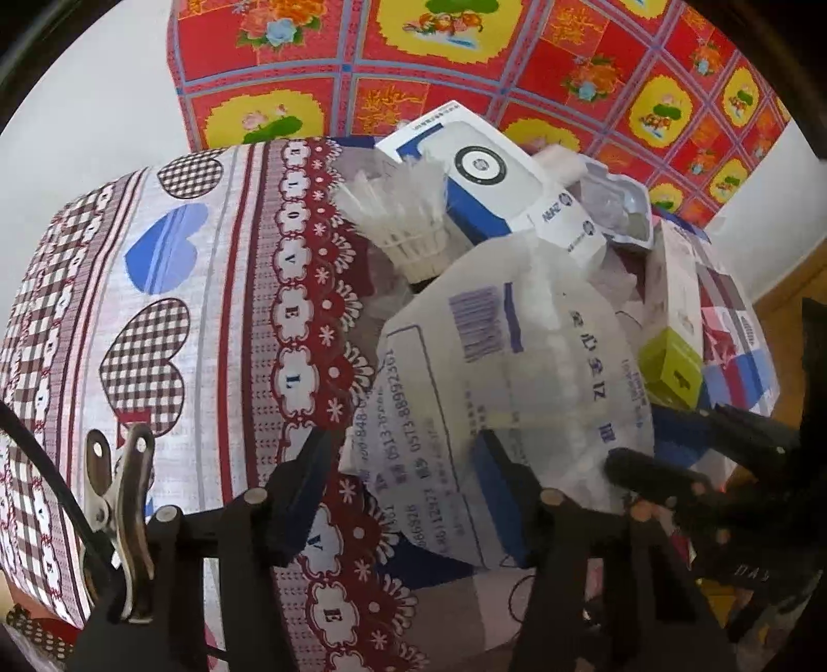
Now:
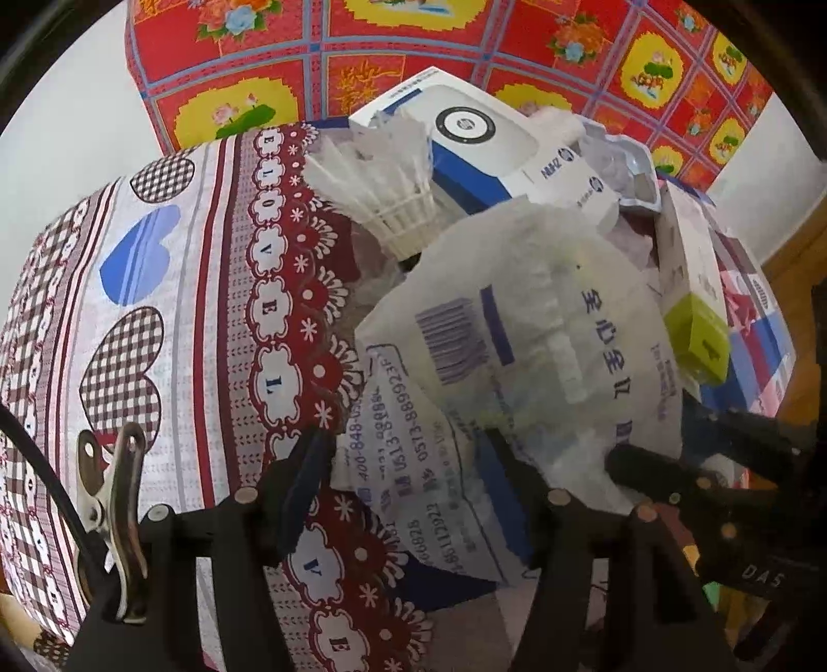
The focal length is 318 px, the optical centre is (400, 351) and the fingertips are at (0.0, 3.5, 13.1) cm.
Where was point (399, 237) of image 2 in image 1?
[412, 263]
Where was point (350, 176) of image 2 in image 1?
[376, 206]
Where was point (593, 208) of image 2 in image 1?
[582, 250]
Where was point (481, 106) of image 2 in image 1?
[496, 147]
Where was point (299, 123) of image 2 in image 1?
[324, 139]
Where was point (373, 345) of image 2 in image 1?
[382, 352]
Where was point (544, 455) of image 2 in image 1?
[532, 454]
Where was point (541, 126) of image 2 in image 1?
[547, 167]
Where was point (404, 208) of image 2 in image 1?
[420, 240]
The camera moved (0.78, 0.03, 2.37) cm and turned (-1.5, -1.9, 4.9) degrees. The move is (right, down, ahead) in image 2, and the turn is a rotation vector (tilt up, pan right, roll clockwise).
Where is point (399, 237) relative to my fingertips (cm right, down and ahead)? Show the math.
Match in image 1: (412, 263)
Lens distortion: small
With the camera's turn undone = (412, 263) rotated by (1.5, 1.9, -4.9) degrees = (415, 253)
Parallax in x = 415 - 399 = 16 px
Pixels from centre = 415 - 400 = 15 px
Depth = (focal length * move right - pixels from centre * move ahead) / parallax = (318 * 0.78 - 15 * 2.37) / 16 = (248.04 - 35.55) / 16 = 212.49 / 16 = 13.3 cm
Right of the camera ≈ 0.0 cm
Down from the camera ≈ -5.0 cm
Offset = (right, down, depth) - fingertips = (0.0, -5.0, 13.3) - (0.0, 3.5, 13.1) = (0.0, -8.5, 0.2) cm
Would closing now pinch that exact spot? no
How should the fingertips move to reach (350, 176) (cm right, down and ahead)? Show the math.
Match in image 1: (376, 206)
Lens distortion: too large to triangulate
Depth ≈ 11.1 cm
Right of the camera ≈ -2.0 cm
Down from the camera ≈ -7.0 cm
Offset = (right, down, depth) - fingertips = (-2.0, -7.0, 11.1) - (0.0, 3.5, 13.1) = (-2.0, -10.5, -2.0) cm
Would closing now pinch that exact spot? no
